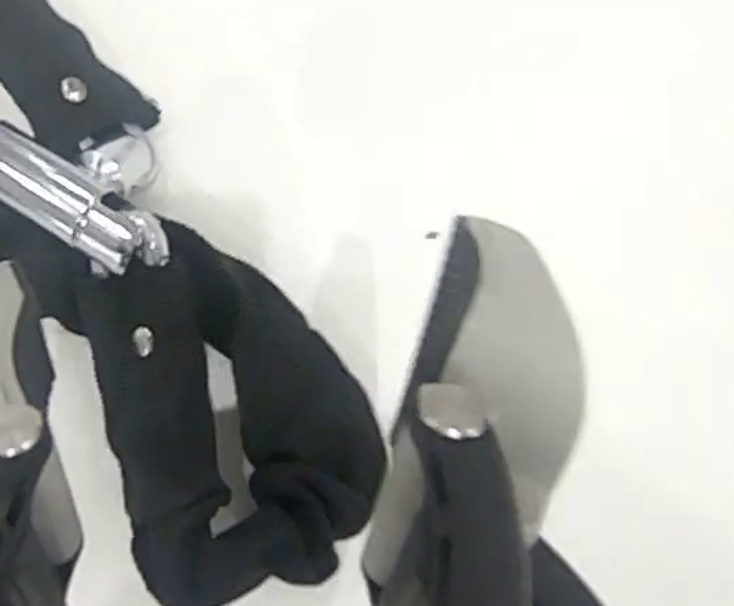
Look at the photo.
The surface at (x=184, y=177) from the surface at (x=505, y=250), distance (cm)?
10.2 cm.

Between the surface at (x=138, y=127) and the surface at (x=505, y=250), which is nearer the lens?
The surface at (x=505, y=250).

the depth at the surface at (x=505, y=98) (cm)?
20.3 cm.

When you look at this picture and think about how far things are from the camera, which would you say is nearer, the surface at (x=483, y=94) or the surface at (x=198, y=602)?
The surface at (x=198, y=602).

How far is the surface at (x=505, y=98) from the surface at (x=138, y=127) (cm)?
10.6 cm.

